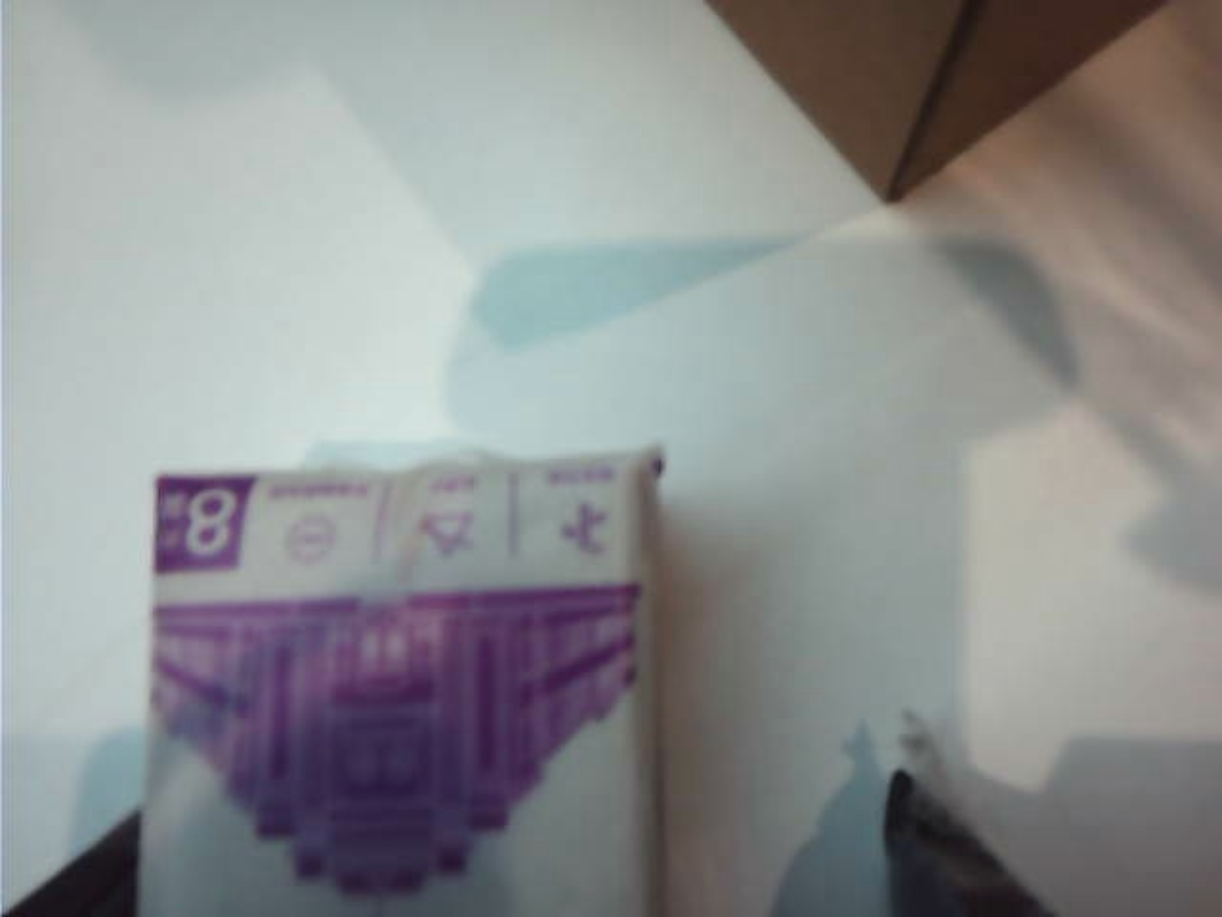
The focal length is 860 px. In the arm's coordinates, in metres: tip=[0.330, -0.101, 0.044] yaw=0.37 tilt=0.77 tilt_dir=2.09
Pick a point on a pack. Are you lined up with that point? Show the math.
Pack: at (403, 669)
Spot straight below the gripper: (542, 808)
Error right in the image ~ -0.009 m
Error up in the image ~ 0.014 m
Image right, in the arm's axes = (cos(yaw), sin(yaw)) = (cos(0.37), sin(0.37)) = (0.932, 0.362)
Image up, in the arm's axes = (-sin(yaw), cos(yaw)) = (-0.362, 0.932)
Move = error right * image right + error up * image up = -0.009 * (0.932, 0.362) + 0.014 * (-0.362, 0.932) = (-0.013, 0.010) m
New position = tip + move = (0.330, -0.101) + (-0.013, 0.010) = (0.317, -0.091) m
Distance to move = sqrt((-0.013)**2 + 0.010**2) = 0.016 m
Lined up (within 0.02 m)? 0.016 < 0.02, so yes
